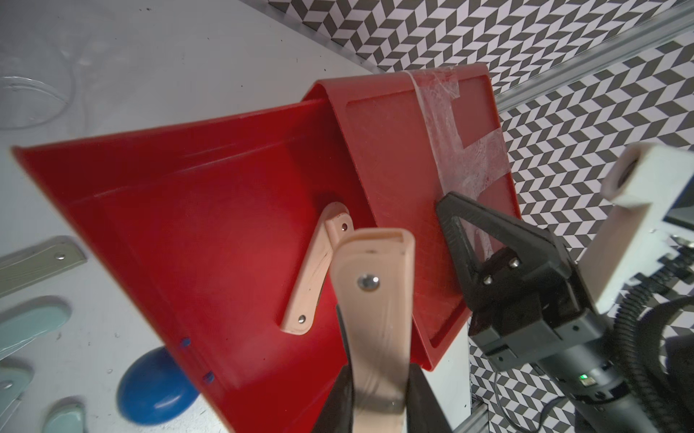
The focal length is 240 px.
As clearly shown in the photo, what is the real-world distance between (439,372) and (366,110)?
0.55 metres

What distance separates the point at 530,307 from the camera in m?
0.15

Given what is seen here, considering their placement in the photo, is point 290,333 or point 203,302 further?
point 290,333

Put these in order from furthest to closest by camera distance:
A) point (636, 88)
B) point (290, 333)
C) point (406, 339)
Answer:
point (636, 88) → point (290, 333) → point (406, 339)

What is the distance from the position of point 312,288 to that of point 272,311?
0.102 ft

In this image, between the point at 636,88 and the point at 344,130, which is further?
the point at 636,88

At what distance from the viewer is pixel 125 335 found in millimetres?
232

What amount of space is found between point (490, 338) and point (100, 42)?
40.8 centimetres

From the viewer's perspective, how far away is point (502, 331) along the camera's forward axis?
5.97 inches

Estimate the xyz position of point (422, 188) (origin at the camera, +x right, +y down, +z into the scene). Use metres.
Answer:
(0.046, -0.026, 0.180)

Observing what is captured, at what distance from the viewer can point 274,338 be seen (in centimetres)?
17.4

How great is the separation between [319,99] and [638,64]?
24.50 inches

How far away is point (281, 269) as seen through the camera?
174 millimetres

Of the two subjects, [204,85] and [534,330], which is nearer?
[534,330]

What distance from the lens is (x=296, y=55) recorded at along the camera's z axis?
361mm

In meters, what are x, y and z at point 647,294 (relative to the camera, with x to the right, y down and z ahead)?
(0.162, 0.036, 0.136)

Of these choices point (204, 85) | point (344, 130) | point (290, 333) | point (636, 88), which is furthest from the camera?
point (636, 88)

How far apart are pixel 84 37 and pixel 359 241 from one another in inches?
13.48

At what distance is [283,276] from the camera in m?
0.17

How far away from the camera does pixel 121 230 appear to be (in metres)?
0.12

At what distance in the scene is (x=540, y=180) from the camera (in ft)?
1.83

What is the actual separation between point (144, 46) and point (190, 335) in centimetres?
28.6

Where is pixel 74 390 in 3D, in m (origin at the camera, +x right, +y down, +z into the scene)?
(-0.249, 0.133, 0.211)
